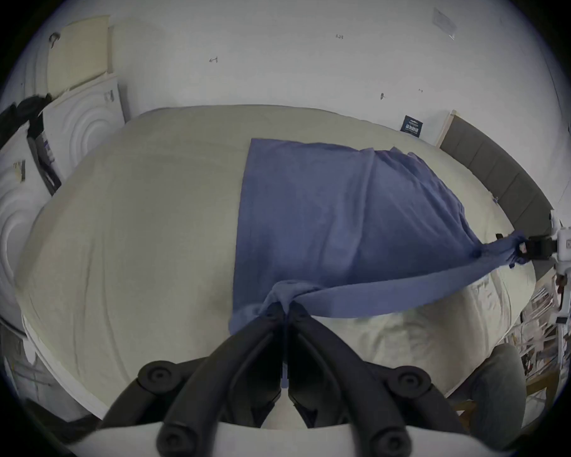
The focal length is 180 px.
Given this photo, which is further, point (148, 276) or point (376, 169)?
point (376, 169)

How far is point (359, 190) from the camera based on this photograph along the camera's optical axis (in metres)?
0.339

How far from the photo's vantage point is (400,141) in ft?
2.276

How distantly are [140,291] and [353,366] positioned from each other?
244mm

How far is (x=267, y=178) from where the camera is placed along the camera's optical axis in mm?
325

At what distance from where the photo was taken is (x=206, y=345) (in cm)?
15.0

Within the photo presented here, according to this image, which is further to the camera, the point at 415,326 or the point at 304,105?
the point at 304,105

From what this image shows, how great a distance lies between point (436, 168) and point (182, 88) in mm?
1355

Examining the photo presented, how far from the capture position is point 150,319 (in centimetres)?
15.3

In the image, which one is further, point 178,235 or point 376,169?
point 376,169

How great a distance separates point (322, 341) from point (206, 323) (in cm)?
15.1

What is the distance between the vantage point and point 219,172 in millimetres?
326

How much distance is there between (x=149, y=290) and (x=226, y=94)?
103.2 cm

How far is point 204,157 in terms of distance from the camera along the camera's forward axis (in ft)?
1.171

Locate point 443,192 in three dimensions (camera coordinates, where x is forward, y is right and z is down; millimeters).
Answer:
(402, 488, -113)

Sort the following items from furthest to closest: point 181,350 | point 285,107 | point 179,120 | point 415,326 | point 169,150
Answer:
point 285,107, point 179,120, point 169,150, point 415,326, point 181,350

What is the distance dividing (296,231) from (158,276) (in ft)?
0.653

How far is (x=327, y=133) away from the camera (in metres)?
0.548

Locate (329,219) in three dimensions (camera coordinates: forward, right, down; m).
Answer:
(0.277, 0.070, -0.014)

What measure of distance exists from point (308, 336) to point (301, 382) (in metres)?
0.032

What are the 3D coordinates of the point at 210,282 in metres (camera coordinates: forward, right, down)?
(0.196, -0.090, 0.064)

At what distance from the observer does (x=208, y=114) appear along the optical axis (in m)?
0.620

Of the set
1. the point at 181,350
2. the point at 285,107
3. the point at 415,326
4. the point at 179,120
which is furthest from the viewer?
the point at 285,107
